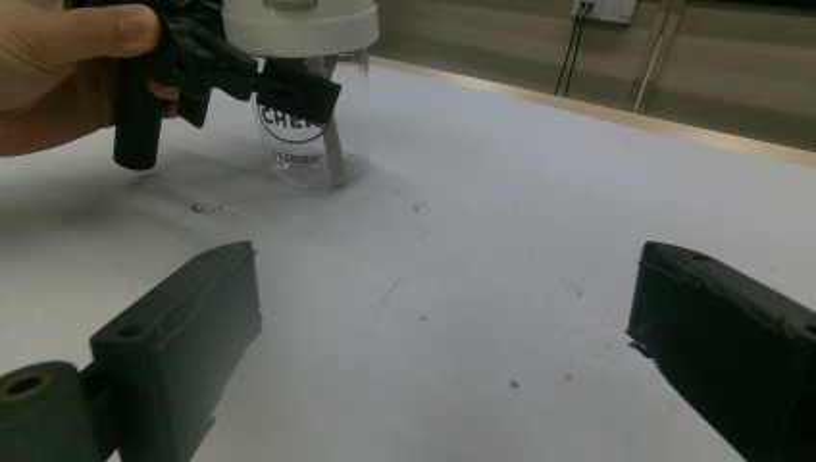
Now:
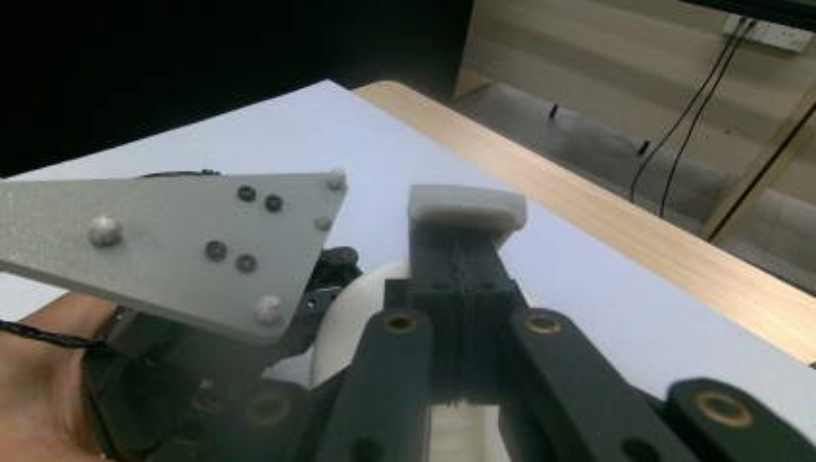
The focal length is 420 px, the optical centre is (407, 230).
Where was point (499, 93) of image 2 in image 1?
hidden
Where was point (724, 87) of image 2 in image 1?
[581, 61]
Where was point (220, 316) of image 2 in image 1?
moved
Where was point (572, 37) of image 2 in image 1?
[458, 38]
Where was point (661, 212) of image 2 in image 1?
hidden
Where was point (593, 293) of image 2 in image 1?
[451, 103]
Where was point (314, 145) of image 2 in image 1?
hidden
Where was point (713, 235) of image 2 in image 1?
hidden
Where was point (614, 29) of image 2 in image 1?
[490, 26]
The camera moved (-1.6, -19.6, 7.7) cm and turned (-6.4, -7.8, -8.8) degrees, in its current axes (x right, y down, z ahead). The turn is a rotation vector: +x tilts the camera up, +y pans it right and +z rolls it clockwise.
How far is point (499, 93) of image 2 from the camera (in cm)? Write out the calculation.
Same point in image 1: hidden, so can't triangulate
Depth ~ 194.0 cm
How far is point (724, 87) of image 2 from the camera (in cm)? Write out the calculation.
Same point in image 1: (581, 61)
Lens distortion: small
With the camera's turn undone = (581, 61) rotated by (6.4, 7.8, 8.8) degrees = (696, 26)
Disparity in y = 26 - 87 = -61 px
Pixels from centre = 26 - 230 = -204 px
Depth = (focal length * move down - pixels from centre * move ahead) / disparity = (420 * (-19.6) - (-204) * 7.7) / (-61) = (-8232 - (-1570.8)) / (-61) = -6661.2 / (-61) = 109.2 cm
